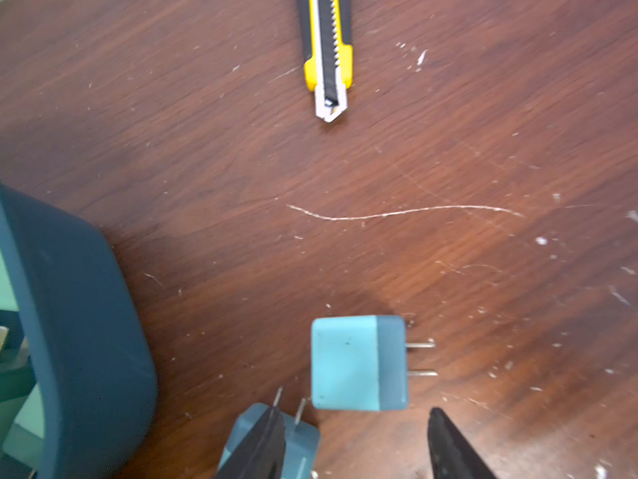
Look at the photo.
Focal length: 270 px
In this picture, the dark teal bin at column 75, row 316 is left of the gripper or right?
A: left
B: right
A
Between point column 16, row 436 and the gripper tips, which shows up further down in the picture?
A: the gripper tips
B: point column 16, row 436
B
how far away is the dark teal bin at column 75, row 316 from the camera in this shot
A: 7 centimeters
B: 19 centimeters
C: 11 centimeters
C
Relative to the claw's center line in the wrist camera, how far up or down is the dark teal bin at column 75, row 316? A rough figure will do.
2 centimeters up
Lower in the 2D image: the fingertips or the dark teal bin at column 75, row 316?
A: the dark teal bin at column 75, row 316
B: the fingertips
B
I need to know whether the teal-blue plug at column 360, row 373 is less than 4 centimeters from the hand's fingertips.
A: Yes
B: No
A
